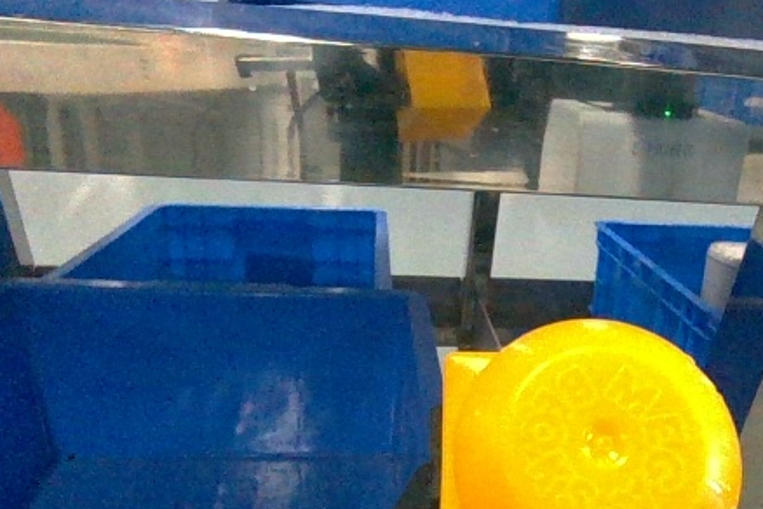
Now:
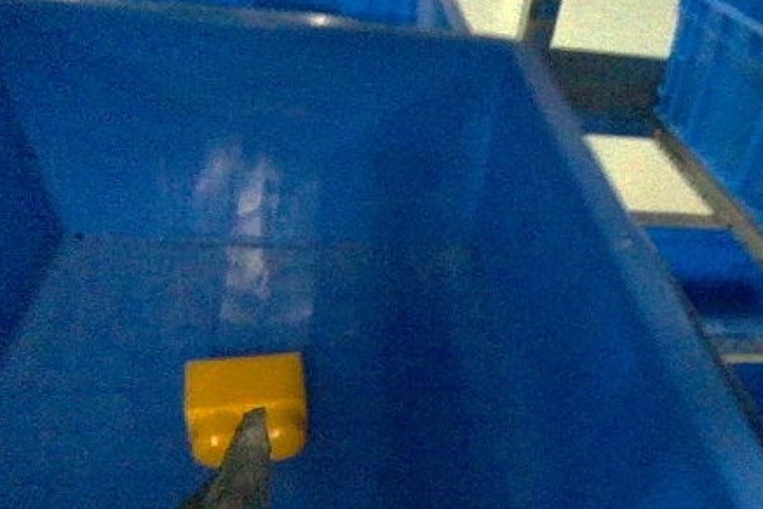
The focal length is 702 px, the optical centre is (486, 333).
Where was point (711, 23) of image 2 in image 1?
[616, 254]
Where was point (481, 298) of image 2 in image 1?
[394, 496]
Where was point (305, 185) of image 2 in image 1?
[254, 409]
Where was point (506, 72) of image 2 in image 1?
[403, 317]
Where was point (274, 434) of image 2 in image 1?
out of view
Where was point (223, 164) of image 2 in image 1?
[189, 396]
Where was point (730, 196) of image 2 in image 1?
hidden
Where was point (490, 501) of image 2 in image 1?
out of view
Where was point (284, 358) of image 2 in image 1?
out of view
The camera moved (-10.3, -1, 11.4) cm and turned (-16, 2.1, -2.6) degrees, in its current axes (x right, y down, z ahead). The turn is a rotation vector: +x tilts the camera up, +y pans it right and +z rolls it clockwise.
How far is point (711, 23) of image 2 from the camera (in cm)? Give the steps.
Match in image 1: (616, 254)
Lens distortion: small
Corrected for the turn = (616, 254) rotated by (16, -2.1, 2.6) degrees = (606, 51)
Disparity in x = 606 - 711 = -105 px
Pixels from centre = 606 - 486 = 120 px
Depth = (focal length * move right - pixels from centre * move ahead) / disparity = (702 * (-10.3) - 120 * 11.4) / (-105) = (-7230.6 - 1368) / (-105) = -8598.6 / (-105) = 81.9 cm
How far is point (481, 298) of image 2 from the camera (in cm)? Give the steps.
Match in image 1: (394, 496)
Lens distortion: small
Corrected for the turn = (394, 496) rotated by (16, -2.1, 2.6) degrees = (367, 293)
Disparity in x = 367 - 481 = -114 px
Pixels from centre = 367 - 486 = -119 px
Depth = (focal length * move right - pixels from centre * move ahead) / disparity = (702 * (-10.3) - (-119) * 11.4) / (-114) = (-7230.6 - (-1356.6)) / (-114) = -5874 / (-114) = 51.5 cm
